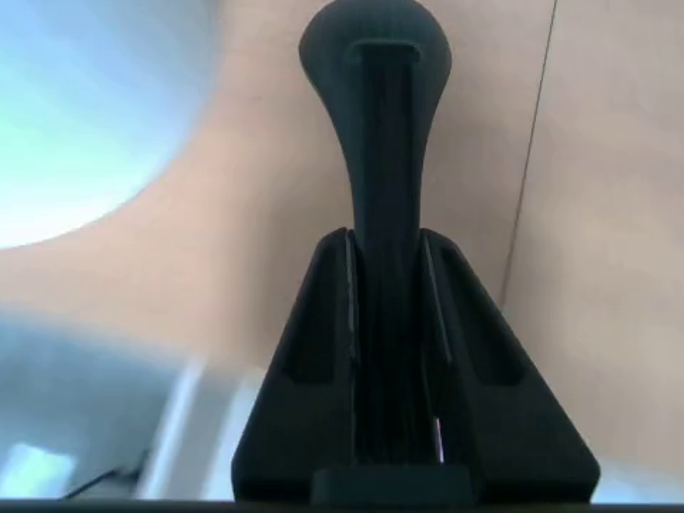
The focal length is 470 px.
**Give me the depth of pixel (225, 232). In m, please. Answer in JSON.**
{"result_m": 0.183}

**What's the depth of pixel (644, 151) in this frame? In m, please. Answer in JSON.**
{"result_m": 0.174}

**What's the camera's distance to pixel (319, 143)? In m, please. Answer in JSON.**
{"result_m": 0.189}

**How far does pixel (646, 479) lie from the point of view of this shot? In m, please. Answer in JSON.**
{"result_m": 0.148}

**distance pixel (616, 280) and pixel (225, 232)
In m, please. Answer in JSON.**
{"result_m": 0.146}

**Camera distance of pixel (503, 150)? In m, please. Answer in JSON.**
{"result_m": 0.181}

